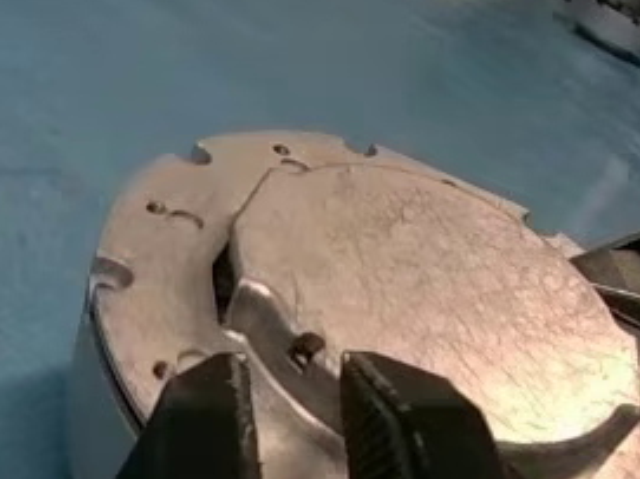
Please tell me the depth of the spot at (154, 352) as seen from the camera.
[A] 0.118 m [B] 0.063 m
[A]
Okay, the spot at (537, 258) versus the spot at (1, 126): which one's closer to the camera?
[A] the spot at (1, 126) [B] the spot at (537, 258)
[B]
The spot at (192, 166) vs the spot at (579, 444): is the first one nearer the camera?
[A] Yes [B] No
[B]
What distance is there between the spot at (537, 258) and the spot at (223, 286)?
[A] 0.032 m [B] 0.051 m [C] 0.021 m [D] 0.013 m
[B]
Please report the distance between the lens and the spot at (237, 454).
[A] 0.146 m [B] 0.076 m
[B]
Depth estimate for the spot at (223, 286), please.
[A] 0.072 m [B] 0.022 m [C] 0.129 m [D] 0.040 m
[C]
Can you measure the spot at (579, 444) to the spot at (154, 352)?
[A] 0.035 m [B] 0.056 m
[B]
